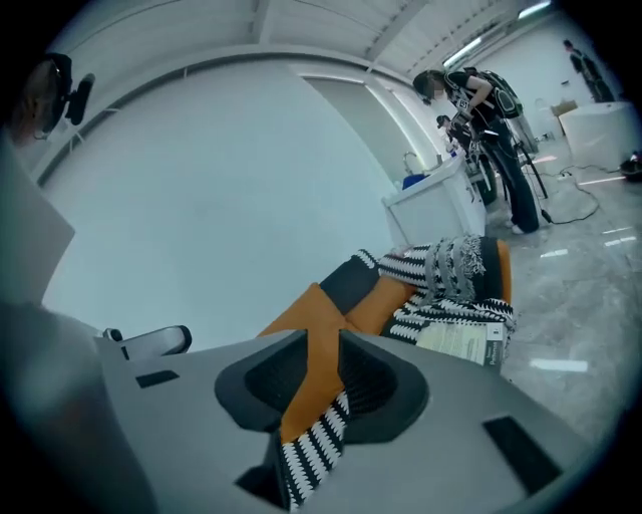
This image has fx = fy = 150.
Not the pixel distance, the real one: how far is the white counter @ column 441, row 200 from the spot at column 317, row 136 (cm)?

~89.3 cm

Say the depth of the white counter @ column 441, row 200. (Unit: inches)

The camera is 28.2 in from the white counter @ column 441, row 200.

